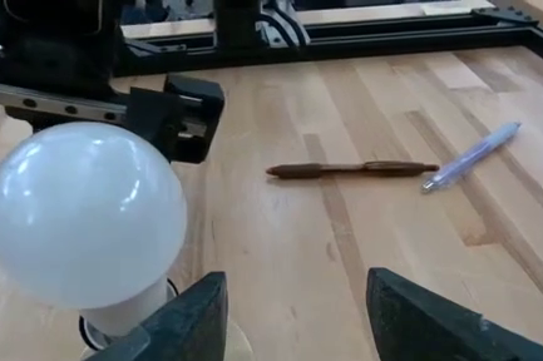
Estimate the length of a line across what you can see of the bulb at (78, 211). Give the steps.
Physical size: about 5.7 cm
Edge pixels: (0, 165), (169, 266)
Size in the image = sqrt((169 - 0)^2 + (266 - 165)^2) = 197 px
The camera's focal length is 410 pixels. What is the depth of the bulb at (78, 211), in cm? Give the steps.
Distance from the camera = focal length * physical size / size in the image = 410 * 5.7 / 197 = 11.9 cm
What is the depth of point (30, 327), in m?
0.248
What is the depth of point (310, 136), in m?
0.383
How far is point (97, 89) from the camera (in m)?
0.211
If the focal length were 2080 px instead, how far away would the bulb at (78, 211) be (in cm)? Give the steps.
Distance from the camera = focal length * physical size / size in the image = 2080 * 5.7 / 197 = 60.2 cm
